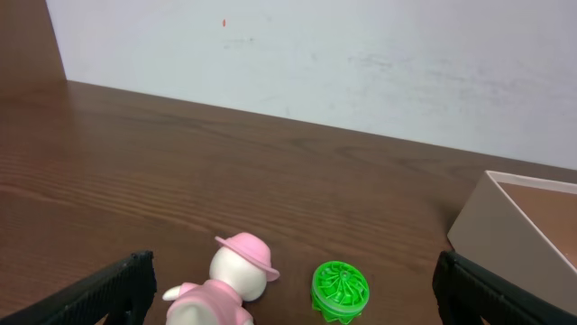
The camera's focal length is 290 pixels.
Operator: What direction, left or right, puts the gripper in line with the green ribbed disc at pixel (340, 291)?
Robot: The side of the gripper that the green ribbed disc at pixel (340, 291) is on is the right.
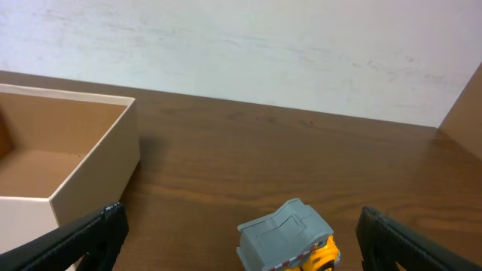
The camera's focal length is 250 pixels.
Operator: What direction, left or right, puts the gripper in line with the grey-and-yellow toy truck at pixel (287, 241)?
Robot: The side of the gripper that the grey-and-yellow toy truck at pixel (287, 241) is on is the right.
